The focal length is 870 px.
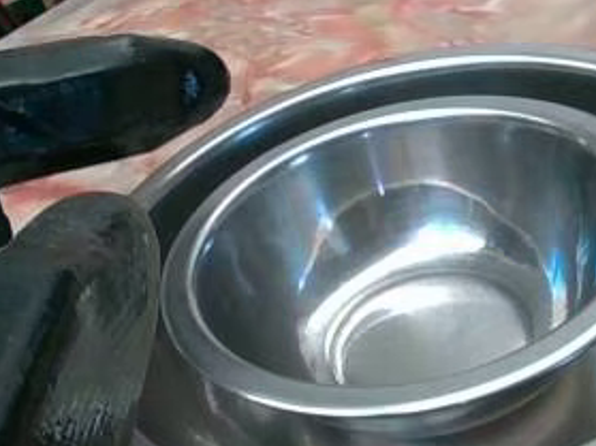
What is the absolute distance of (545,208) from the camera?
0.205 metres

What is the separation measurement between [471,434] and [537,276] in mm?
54

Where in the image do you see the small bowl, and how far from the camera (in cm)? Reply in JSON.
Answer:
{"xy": [421, 259], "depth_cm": 22.5}

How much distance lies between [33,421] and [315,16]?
0.435 meters

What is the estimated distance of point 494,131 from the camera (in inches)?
8.29

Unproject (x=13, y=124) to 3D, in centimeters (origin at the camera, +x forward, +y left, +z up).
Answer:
(19.6, 6.4, 2.2)

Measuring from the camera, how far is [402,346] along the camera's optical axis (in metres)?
0.212

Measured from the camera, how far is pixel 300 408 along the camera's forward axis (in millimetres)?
162

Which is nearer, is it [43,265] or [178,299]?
[43,265]

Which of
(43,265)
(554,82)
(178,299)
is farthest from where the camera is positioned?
(554,82)

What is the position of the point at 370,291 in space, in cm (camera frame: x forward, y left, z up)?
(22.5, -1.9, -1.8)

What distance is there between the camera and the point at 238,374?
0.171 m

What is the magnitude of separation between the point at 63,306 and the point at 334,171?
157mm

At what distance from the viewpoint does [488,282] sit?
0.216 meters

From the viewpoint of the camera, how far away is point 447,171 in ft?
0.720

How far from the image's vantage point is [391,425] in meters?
0.164

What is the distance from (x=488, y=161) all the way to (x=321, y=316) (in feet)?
0.187
